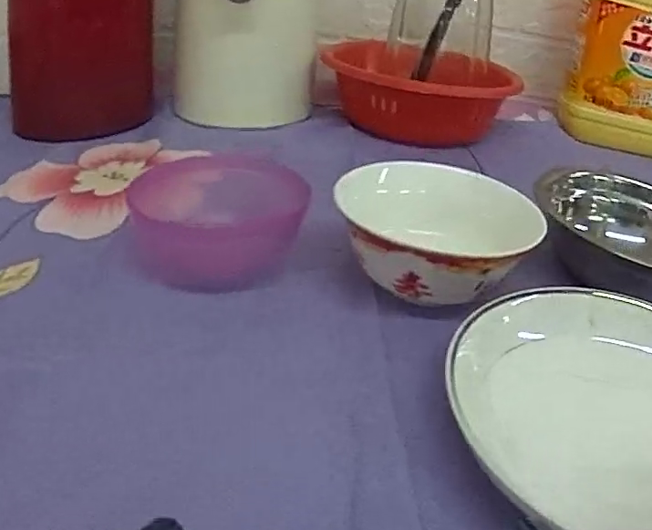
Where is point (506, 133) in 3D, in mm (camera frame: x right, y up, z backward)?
(174, 132, -646)

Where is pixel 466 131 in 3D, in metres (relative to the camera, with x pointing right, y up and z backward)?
(0.122, 0.120, -0.588)

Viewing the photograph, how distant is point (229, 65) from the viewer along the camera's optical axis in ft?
1.845

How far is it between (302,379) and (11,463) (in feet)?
0.437

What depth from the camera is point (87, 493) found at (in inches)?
9.26

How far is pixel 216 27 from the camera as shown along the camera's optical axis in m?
0.547

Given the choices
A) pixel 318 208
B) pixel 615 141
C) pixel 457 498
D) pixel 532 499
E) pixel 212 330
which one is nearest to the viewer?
pixel 532 499

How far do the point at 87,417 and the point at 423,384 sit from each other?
0.152 m

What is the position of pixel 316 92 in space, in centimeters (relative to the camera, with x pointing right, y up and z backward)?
(-1.1, 17.1, -66.1)

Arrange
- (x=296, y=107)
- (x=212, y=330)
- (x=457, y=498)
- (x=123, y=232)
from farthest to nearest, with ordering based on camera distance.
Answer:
(x=296, y=107) → (x=123, y=232) → (x=212, y=330) → (x=457, y=498)

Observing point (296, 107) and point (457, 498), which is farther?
point (296, 107)

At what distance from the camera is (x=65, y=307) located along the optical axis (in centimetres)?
33.6

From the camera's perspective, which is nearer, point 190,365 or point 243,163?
point 190,365

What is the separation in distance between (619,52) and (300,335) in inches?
19.16

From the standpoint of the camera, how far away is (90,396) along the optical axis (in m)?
0.282

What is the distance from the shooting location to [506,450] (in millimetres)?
260

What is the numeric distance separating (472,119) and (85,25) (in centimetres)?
34.1

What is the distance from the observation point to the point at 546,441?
0.271 meters

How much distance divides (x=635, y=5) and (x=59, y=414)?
616 millimetres

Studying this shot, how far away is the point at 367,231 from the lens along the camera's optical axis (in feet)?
1.070

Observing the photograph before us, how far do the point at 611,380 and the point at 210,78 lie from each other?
417mm

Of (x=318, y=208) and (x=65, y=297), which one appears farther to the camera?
(x=318, y=208)

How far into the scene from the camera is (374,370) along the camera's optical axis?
31.3 cm
